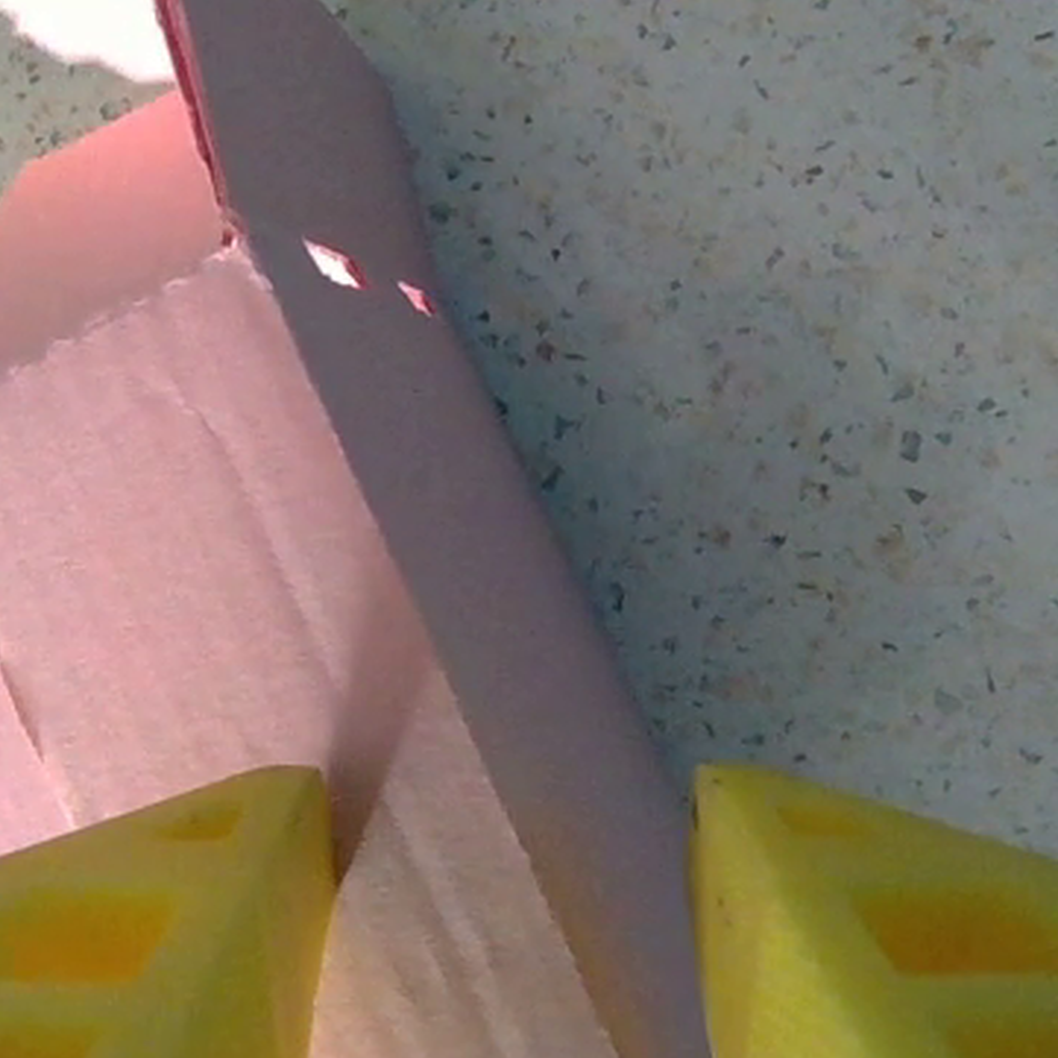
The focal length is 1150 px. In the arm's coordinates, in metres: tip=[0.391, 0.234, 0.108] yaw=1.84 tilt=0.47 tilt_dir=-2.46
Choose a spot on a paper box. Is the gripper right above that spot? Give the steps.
Paper box: at (186, 517)
Going straight down, the gripper lands at: (505, 821)
Offset right in the picture ≈ -0.026 m
Offset up in the picture ≈ 0.025 m
Picture right, in the arm's axes = (cos(yaw), sin(yaw)) = (cos(1.84), sin(1.84)) = (-0.266, 0.964)
Picture up, in the arm's axes = (-sin(yaw), cos(yaw)) = (-0.964, -0.266)
Move = offset right × picture right + offset up × picture up = -0.026 × (-0.266, 0.964) + 0.025 × (-0.964, -0.266) = (-0.017, -0.032) m
New position = tip + move = (0.391, 0.234) + (-0.017, -0.032) = (0.374, 0.202) m
Distance to move = √((-0.017)² + (-0.032)²) = 0.036 m
Lined up (within 0.02 m)? 0.036 ≥ 0.02, so no
